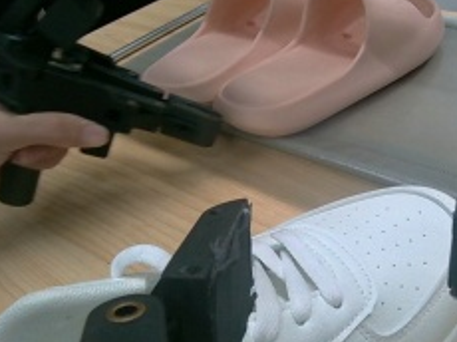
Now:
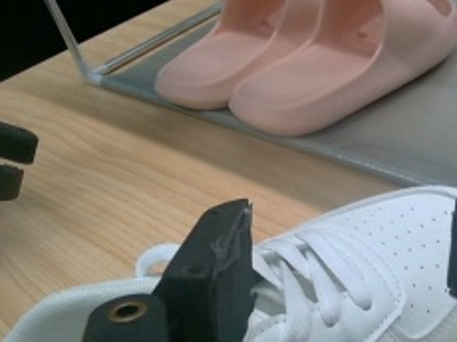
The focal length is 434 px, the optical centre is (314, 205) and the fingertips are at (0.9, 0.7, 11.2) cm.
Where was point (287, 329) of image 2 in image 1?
[257, 327]
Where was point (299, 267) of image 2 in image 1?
[273, 267]
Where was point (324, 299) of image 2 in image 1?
[296, 297]
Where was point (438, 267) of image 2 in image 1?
[410, 265]
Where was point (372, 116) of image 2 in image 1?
[355, 116]
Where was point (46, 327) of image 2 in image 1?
[22, 326]
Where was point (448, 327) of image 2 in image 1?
[419, 324]
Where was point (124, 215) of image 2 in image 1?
[108, 217]
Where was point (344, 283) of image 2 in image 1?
[316, 282]
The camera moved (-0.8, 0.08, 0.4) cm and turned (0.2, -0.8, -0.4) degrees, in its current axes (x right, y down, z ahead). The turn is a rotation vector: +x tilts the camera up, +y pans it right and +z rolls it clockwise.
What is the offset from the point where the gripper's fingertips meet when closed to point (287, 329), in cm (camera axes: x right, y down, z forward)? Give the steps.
Match in image 1: (257, 327)
Lens distortion: small
With the camera's turn undone = (257, 327) rotated by (-0.2, 0.8, 0.4) degrees = (262, 328)
Parallax in x = 262 - 287 = -25 px
Pixels from centre = 262 - 314 = -52 px
Depth = (focal length * move right - pixels from centre * move ahead) / parallax = (434 * (-0.8) - (-52) * 0.4) / (-25) = (-347.2 - (-20.8)) / (-25) = -326.4 / (-25) = 13.1 cm
Right of the camera = (x - centre x) * depth / focal length = (287 - 314) * 13.1 / 434 = -0.8 cm
Down from the camera = (y - centre y) * depth / focal length = (329 - 205) * 13.1 / 434 = 3.7 cm
Offset = (right, down, depth) - fingertips = (-0.8, 3.7, 13.1) - (0.9, 0.7, 11.2) = (-1.7, 3.0, 1.9) cm
Between the fingers? no
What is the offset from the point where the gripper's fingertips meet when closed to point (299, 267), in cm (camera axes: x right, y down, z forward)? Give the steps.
Match in image 1: (273, 267)
Lens distortion: small
With the camera's turn undone = (273, 267) rotated by (-0.2, 0.8, 0.4) degrees = (279, 268)
Parallax in x = 279 - 299 = -20 px
Pixels from centre = 279 - 314 = -35 px
Depth = (focal length * move right - pixels from centre * move ahead) / parallax = (434 * (-0.8) - (-35) * 0.4) / (-20) = (-347.2 - (-14)) / (-20) = -333.2 / (-20) = 16.7 cm
Right of the camera = (x - centre x) * depth / focal length = (299 - 314) * 16.7 / 434 = -0.6 cm
Down from the camera = (y - centre y) * depth / focal length = (267 - 205) * 16.7 / 434 = 2.4 cm
Offset = (right, down, depth) - fingertips = (-0.6, 2.4, 16.7) - (0.9, 0.7, 11.2) = (-1.5, 1.7, 5.5) cm
Between the fingers? no
